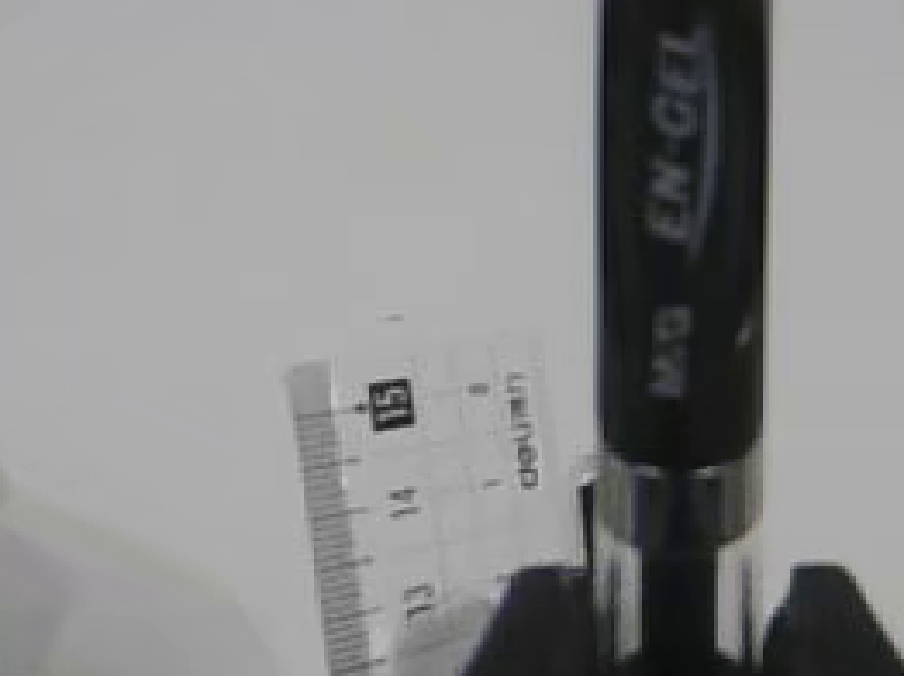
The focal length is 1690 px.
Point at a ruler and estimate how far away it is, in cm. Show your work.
Location: (408, 539)
Edge pixels: (315, 570), (568, 534)
Apparent span = √((568 − 315)² + (570 − 534)²) = 256 px
Actual span ≈ 2.7 cm
Depth = focal length × actual span / apparent span = 1690 × 2.7 / 256 = 17.8 cm
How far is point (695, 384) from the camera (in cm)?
10.3
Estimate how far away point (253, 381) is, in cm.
44.7
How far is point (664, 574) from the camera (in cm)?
10.7
